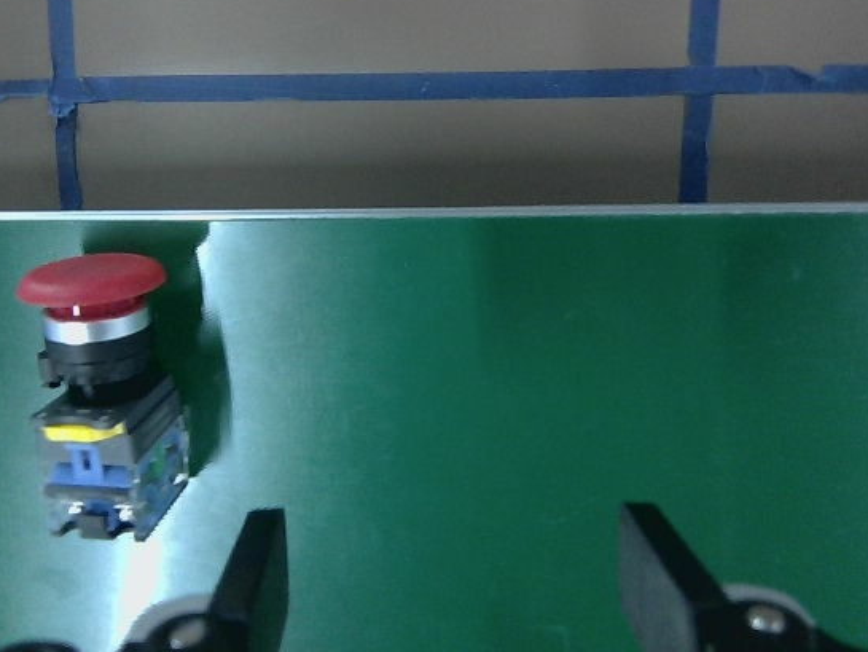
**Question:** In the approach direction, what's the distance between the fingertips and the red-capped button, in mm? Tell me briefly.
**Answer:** Close to 54 mm.

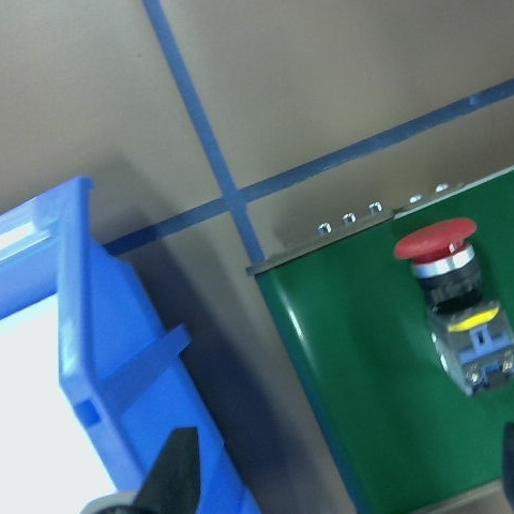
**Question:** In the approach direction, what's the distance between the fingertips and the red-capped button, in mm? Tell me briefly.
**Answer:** Close to 84 mm.

